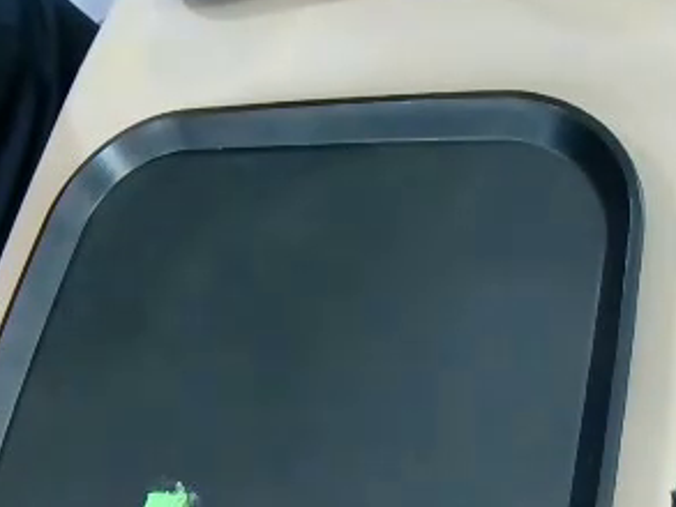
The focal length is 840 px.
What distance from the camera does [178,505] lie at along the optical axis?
132mm

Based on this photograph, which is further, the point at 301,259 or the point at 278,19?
the point at 278,19

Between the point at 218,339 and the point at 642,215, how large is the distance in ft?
0.540

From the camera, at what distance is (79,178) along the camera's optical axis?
1.282 ft

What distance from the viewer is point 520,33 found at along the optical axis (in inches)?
13.55

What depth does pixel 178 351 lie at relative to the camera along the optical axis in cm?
32.6

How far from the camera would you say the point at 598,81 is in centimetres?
31.5

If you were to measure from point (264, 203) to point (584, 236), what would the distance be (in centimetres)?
13.4

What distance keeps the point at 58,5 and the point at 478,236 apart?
0.362 m

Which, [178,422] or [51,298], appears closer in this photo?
[178,422]

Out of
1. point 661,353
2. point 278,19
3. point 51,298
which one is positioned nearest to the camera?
point 661,353

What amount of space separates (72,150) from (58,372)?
131 millimetres

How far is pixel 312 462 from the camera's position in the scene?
0.914 feet

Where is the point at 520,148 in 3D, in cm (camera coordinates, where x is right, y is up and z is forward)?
(6.9, 4.0, 31.0)

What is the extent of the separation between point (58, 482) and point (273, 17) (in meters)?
0.246

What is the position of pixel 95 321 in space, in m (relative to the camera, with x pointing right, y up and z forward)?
(-0.106, -0.029, 0.353)

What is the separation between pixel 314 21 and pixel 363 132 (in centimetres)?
8.6

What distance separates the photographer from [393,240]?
1.023 ft

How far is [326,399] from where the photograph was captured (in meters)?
0.289

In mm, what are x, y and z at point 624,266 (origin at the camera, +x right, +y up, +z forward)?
(93, -4, 262)

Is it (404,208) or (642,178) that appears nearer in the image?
(642,178)

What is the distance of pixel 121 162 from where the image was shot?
39.2 centimetres

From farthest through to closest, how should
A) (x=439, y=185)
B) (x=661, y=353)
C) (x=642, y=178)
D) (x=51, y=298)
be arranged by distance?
(x=51, y=298)
(x=439, y=185)
(x=642, y=178)
(x=661, y=353)
